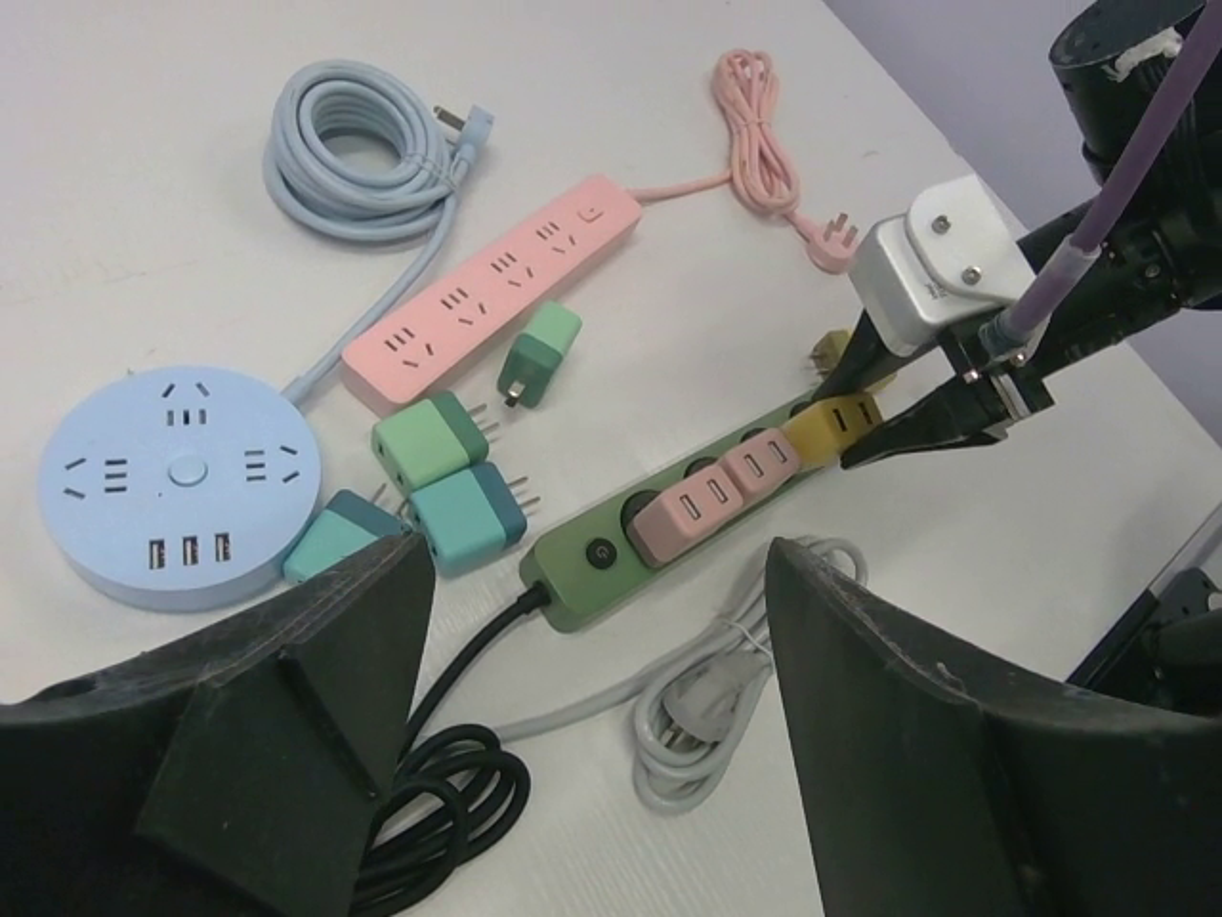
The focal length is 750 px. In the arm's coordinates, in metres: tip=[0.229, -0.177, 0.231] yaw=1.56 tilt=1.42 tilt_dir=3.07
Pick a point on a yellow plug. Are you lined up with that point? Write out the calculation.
Yellow plug: pixel (829, 425)
Going straight down, the gripper lands at: (448, 724)
Offset right in the picture ≈ 0.160 m
Offset up in the picture ≈ 0.143 m
Picture right, in the arm's axes = (cos(yaw), sin(yaw)) = (cos(1.56), sin(1.56)) = (0.011, 1.000)
Picture up, in the arm's axes = (-sin(yaw), cos(yaw)) = (-1.000, 0.011)
Move = offset right * picture right + offset up * picture up = 0.160 * (0.011, 1.000) + 0.143 * (-1.000, 0.011) = (-0.141, 0.162) m
Target = tip + move = (0.229, -0.177) + (-0.141, 0.162) = (0.088, -0.015) m
Distance to move = sqrt((-0.141)^2 + 0.162^2) = 0.215 m
Lined up (within 0.02 m)? 0.215 >= 0.02, so no
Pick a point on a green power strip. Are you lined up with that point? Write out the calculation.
Green power strip: pixel (587, 564)
Going straight down, the gripper lands at: (448, 724)
Offset right in the picture ≈ 0.056 m
Offset up in the picture ≈ 0.078 m
Picture right, in the arm's axes = (cos(yaw), sin(yaw)) = (cos(1.56), sin(1.56)) = (0.011, 1.000)
Picture up, in the arm's axes = (-sin(yaw), cos(yaw)) = (-1.000, 0.011)
Move = offset right * picture right + offset up * picture up = 0.056 * (0.011, 1.000) + 0.078 * (-1.000, 0.011) = (-0.077, 0.057) m
Target = tip + move = (0.229, -0.177) + (-0.077, 0.057) = (0.152, -0.120) m
Distance to move = sqrt((-0.077)^2 + 0.057^2) = 0.096 m
Lined up (within 0.02 m)? 0.096 >= 0.02, so no
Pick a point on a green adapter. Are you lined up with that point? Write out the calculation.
Green adapter: pixel (537, 352)
Going straight down, the gripper lands at: (448, 724)
Offset right in the picture ≈ 0.021 m
Offset up in the picture ≈ 0.186 m
Picture right, in the arm's axes = (cos(yaw), sin(yaw)) = (cos(1.56), sin(1.56)) = (0.011, 1.000)
Picture up, in the arm's axes = (-sin(yaw), cos(yaw)) = (-1.000, 0.011)
Move = offset right * picture right + offset up * picture up = 0.021 * (0.011, 1.000) + 0.186 * (-1.000, 0.011) = (-0.186, 0.023) m
Target = tip + move = (0.229, -0.177) + (-0.186, 0.023) = (0.043, -0.154) m
Distance to move = sqrt((-0.186)^2 + 0.023^2) = 0.187 m
Lined up (within 0.02 m)? 0.187 >= 0.02, so no
